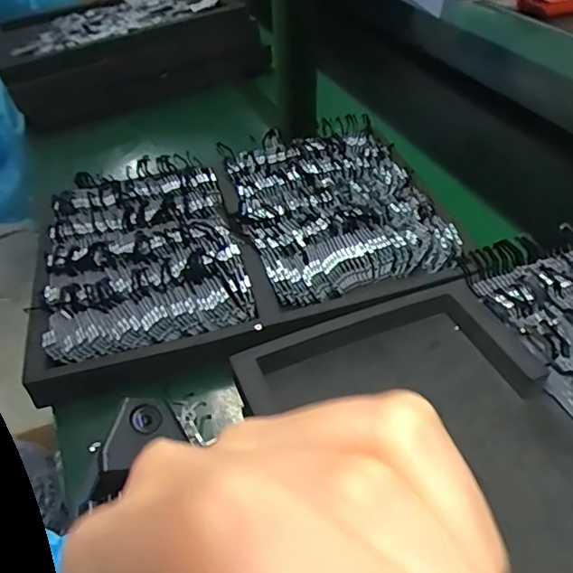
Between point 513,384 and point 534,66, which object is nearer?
point 513,384

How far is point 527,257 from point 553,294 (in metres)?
0.058

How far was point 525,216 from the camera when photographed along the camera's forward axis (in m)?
1.185

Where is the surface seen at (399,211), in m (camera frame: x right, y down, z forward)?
(0.120, -0.081, 0.560)

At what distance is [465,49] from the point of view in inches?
55.62

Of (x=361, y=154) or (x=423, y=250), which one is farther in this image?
(x=361, y=154)

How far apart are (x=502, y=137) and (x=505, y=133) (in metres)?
0.011

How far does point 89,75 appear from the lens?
81.0cm

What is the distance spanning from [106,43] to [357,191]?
50.3 cm

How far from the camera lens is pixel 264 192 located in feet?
1.959

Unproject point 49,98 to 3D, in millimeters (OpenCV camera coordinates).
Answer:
(-364, -289, 805)

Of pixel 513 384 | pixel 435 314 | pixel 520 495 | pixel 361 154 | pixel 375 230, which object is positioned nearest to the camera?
pixel 520 495

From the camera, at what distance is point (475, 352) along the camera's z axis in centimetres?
45.4

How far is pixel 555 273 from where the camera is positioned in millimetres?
476

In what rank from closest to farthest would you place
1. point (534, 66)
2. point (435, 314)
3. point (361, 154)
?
point (435, 314) → point (361, 154) → point (534, 66)

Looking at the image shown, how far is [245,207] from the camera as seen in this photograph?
572 mm

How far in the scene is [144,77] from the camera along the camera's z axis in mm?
857

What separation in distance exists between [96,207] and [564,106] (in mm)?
1468

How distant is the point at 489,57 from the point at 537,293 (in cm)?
122.3

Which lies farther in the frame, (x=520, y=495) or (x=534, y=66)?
(x=534, y=66)

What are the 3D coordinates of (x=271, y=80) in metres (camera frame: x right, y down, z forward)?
(-0.026, -0.353, 0.900)

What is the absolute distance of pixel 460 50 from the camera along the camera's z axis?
1.410m

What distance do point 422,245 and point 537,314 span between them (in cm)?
12.9
